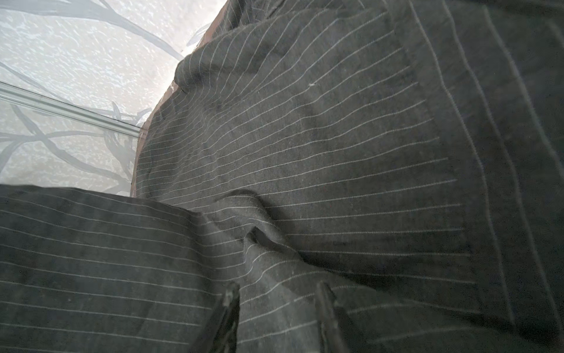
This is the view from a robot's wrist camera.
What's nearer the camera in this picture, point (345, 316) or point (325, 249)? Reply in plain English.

In the depth comparison of point (345, 316) and point (325, 249), the closer one is point (345, 316).

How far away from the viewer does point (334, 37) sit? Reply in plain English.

The image puts point (334, 37) at a depth of 141 mm.

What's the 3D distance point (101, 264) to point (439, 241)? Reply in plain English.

Point (439, 241) lies at a distance from point (101, 264) of about 237 mm.

